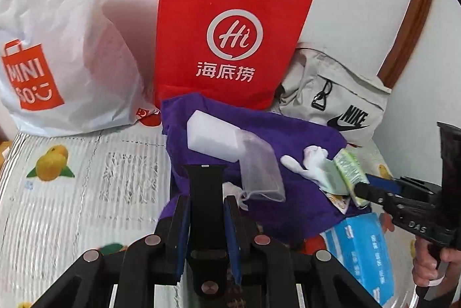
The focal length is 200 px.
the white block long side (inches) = 3.2
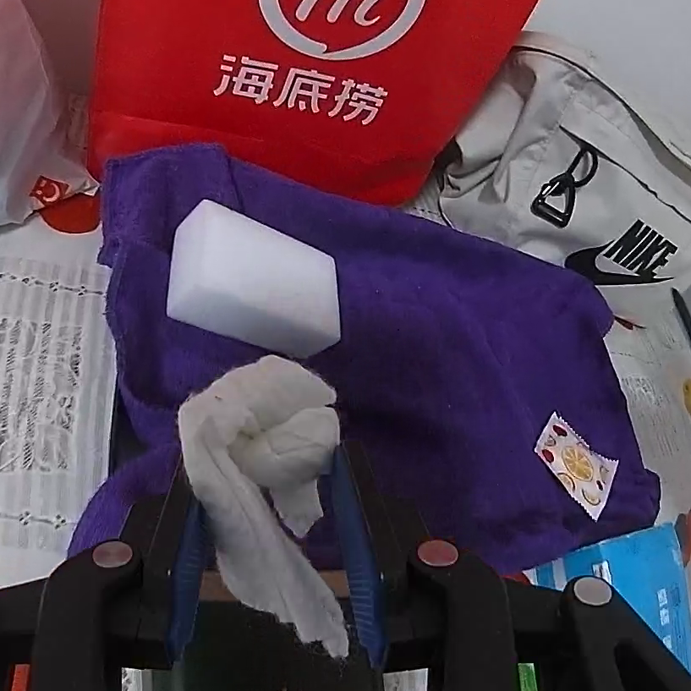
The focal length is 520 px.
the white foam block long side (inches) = 3.3
